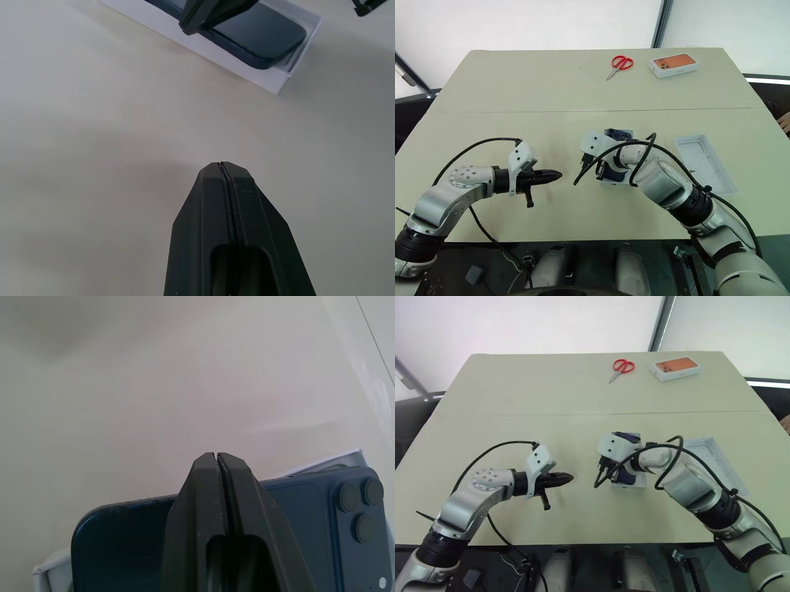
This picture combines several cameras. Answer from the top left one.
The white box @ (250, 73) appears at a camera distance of 183 millimeters.
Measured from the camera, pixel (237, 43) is 161 millimeters away.
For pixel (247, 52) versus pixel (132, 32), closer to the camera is pixel (247, 52).
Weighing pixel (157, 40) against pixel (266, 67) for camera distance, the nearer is pixel (266, 67).
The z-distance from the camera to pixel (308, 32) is 200 millimeters.
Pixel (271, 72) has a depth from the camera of 175 millimeters.
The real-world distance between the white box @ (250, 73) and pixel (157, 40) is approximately 80 millimeters.
